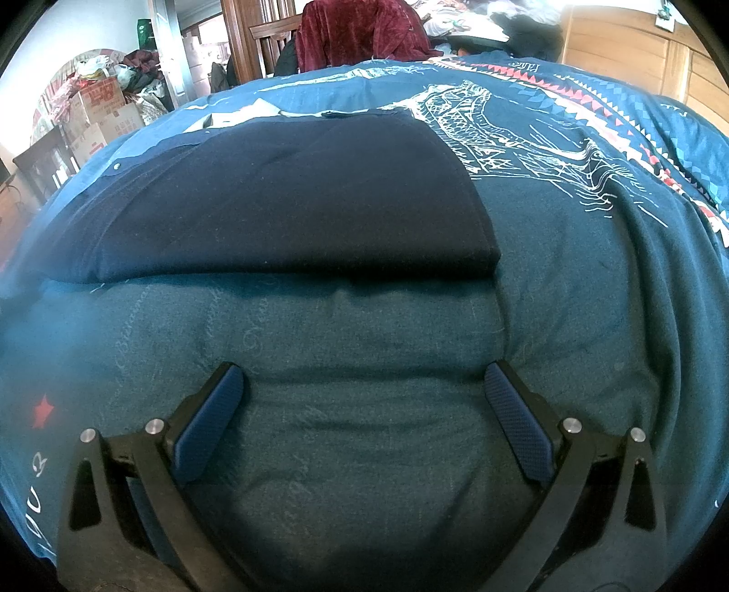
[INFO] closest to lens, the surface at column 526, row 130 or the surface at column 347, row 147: the surface at column 347, row 147
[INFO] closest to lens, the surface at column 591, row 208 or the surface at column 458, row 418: the surface at column 458, row 418
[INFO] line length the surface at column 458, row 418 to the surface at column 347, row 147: 17.4 centimeters
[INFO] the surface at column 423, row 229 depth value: 11.9 centimeters
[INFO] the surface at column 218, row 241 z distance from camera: 12.1 centimeters
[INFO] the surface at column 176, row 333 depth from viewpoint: 10.3 centimeters
